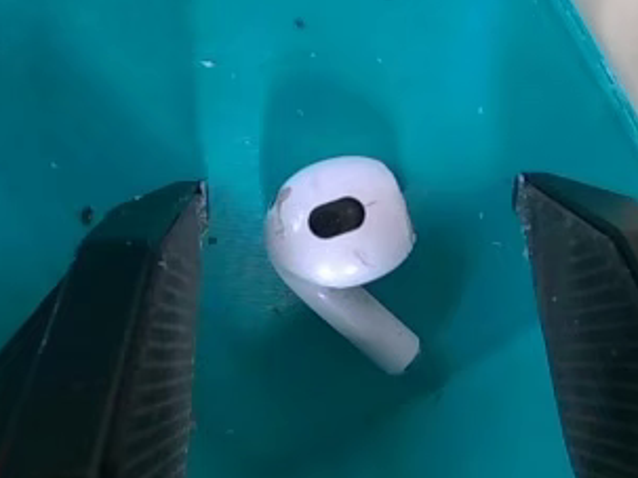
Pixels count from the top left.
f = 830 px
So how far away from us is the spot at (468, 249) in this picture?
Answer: 0.11 m.
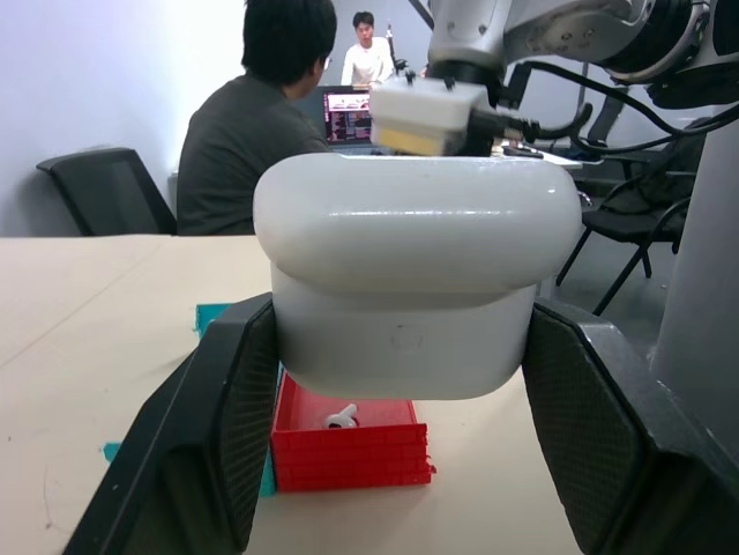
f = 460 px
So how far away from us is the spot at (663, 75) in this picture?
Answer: 0.29 m.
